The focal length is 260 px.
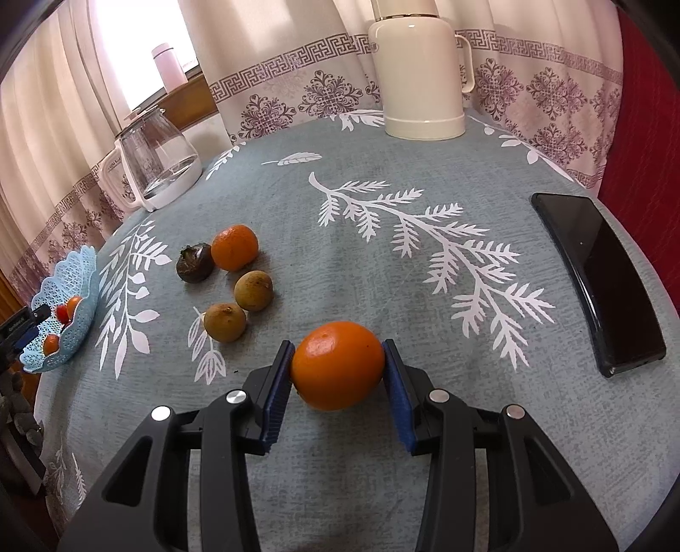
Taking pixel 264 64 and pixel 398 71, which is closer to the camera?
pixel 398 71

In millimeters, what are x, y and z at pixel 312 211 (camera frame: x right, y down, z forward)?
(-24, -64, 239)

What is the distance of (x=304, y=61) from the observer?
0.412 m

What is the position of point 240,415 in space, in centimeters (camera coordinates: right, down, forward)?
(-3.0, 4.2, 6.9)

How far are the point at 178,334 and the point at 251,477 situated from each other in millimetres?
129

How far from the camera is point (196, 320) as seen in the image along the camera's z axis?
0.603 feet

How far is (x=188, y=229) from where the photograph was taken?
0.952 feet

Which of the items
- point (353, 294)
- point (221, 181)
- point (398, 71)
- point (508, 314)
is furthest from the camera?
point (221, 181)

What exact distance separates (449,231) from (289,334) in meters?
0.134

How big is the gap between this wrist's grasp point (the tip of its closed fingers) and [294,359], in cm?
3.1

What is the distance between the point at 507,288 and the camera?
0.136 metres

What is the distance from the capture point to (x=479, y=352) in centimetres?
11.8

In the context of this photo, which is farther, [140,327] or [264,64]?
[264,64]

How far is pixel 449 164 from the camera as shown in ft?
0.807

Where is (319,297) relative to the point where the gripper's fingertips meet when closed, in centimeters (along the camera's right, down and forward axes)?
(-1.3, -2.5, 3.9)

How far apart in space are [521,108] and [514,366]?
2.388 feet

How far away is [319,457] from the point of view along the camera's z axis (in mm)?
102

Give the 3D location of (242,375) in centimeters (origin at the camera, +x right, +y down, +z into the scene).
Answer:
(-5.7, 5.7, 14.3)

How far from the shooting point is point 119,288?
0.260 meters

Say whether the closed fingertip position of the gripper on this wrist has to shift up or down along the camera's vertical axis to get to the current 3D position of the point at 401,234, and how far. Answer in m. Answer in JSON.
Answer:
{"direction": "up", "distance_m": 0.070}

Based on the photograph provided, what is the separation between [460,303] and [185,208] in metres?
0.381

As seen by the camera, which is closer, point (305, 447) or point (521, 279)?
point (305, 447)

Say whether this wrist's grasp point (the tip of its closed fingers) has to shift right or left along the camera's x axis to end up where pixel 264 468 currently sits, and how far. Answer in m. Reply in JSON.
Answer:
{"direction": "left", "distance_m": 0.038}

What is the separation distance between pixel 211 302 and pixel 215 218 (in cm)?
13.9

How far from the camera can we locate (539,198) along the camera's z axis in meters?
0.171

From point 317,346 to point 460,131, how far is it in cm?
35.6

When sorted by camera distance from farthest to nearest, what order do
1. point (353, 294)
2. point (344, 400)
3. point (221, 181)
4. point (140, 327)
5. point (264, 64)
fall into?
point (264, 64), point (221, 181), point (140, 327), point (353, 294), point (344, 400)
